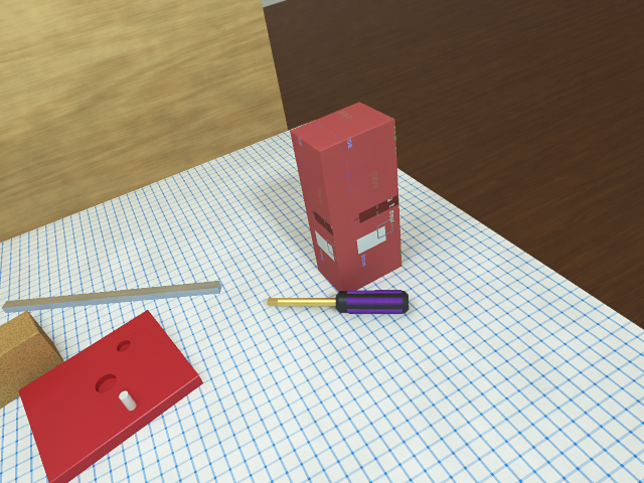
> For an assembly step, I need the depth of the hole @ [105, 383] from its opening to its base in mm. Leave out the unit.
6
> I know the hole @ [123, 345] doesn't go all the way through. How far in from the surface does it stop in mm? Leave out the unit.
5
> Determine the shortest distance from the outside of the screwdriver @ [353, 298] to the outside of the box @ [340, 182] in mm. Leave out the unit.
4
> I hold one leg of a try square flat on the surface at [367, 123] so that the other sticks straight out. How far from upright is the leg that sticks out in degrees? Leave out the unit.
1
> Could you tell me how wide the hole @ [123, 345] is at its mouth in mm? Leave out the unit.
13
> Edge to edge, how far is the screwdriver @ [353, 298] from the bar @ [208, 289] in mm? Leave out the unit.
58
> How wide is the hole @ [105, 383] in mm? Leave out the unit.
18
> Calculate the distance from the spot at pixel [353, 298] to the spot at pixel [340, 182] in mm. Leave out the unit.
103
